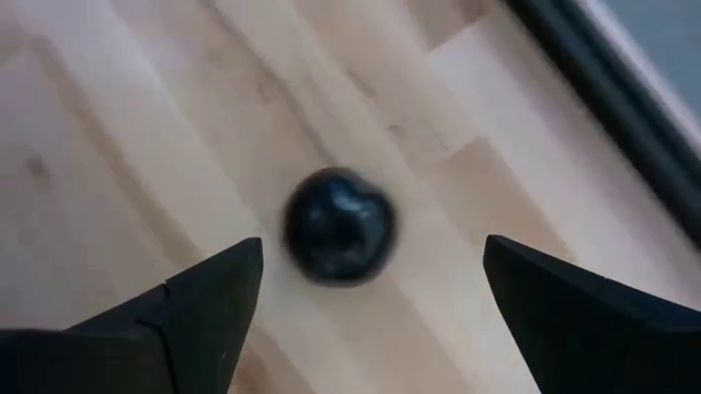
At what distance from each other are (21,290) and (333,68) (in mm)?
233

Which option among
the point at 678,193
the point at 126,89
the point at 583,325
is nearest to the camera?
the point at 583,325

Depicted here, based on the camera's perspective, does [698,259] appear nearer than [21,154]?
Yes

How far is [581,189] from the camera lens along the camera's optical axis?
193 mm

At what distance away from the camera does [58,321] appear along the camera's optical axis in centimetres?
21.5

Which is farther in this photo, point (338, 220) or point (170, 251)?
point (170, 251)

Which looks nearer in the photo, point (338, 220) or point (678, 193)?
point (338, 220)

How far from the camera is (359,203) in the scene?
6.18 inches

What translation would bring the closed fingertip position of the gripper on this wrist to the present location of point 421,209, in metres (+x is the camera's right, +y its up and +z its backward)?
(0.030, 0.010, -0.090)

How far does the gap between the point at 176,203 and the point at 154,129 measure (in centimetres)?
4.6

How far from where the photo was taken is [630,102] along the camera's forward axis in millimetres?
179

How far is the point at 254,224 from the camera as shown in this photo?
0.21 metres

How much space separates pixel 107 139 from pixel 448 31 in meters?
0.21

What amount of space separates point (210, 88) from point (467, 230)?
0.17 metres

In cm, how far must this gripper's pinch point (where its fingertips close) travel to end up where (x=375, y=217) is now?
4.8

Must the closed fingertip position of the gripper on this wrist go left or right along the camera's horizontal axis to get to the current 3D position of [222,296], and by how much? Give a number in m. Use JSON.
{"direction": "left", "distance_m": 0.039}

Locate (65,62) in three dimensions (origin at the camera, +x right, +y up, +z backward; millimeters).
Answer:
(-174, 81, -217)

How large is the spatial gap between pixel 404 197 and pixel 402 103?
5.3 centimetres

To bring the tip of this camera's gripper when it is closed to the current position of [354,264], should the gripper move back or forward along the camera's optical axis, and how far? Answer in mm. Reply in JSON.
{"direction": "forward", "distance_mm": 49}

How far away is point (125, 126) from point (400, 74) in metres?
0.17

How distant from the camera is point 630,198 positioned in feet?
0.63

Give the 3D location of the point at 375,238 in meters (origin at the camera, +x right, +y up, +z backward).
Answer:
(0.012, -0.019, -0.157)

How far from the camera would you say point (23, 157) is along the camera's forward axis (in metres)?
0.22

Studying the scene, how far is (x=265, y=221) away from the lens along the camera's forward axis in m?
0.20

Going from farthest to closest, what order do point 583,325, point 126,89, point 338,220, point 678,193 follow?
point 126,89, point 678,193, point 338,220, point 583,325

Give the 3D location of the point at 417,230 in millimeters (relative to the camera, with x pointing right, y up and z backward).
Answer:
(39, -20, -199)

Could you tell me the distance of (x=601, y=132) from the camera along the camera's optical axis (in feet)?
0.63
